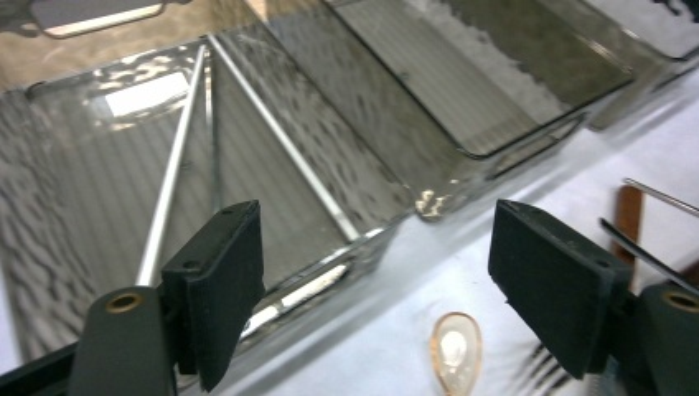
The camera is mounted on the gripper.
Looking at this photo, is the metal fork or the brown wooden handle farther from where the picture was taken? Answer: The brown wooden handle.
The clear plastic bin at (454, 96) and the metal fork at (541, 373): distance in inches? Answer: 8.6 inches.
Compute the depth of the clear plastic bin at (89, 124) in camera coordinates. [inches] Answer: 10.0 inches.
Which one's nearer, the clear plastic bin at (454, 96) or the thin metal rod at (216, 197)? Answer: The thin metal rod.
